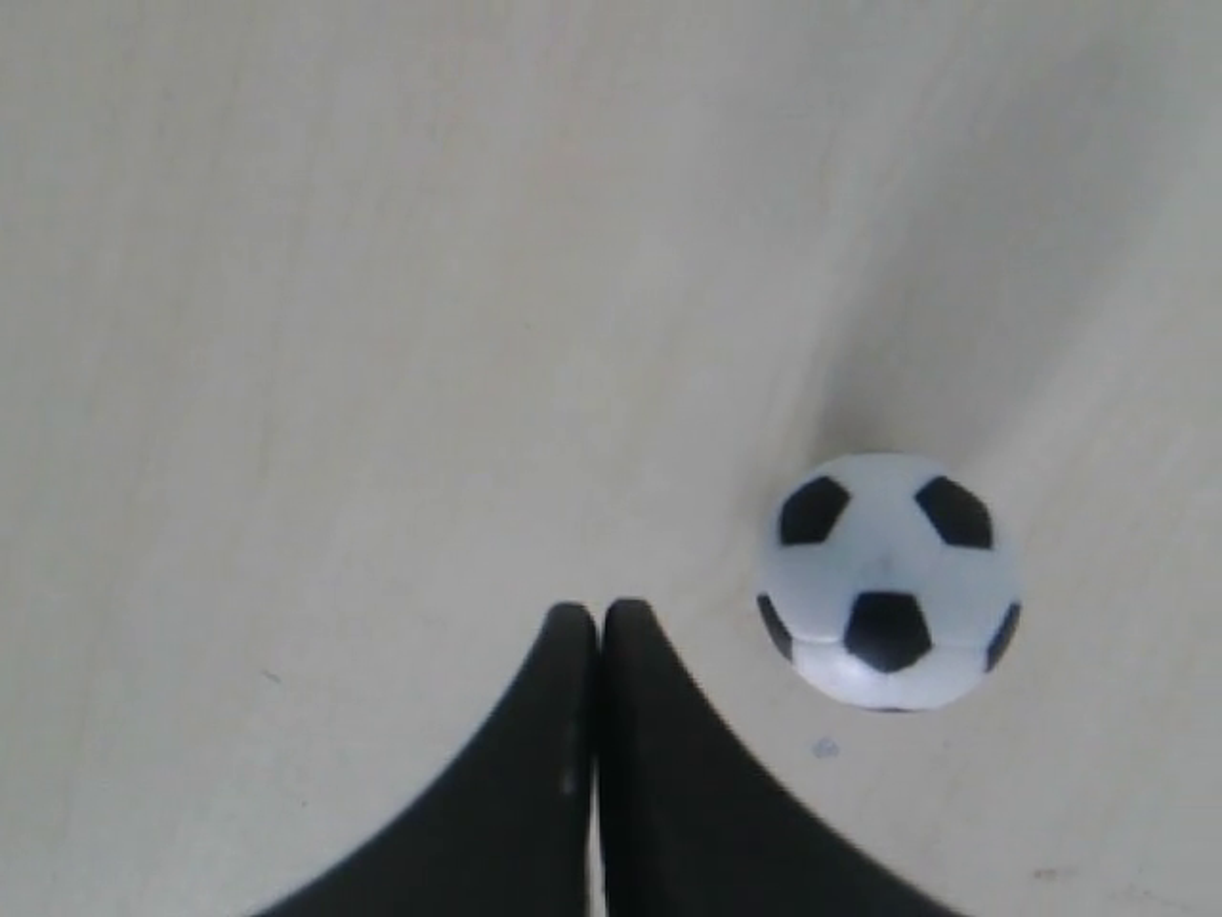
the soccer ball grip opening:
1.2in
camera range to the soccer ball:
4.4in
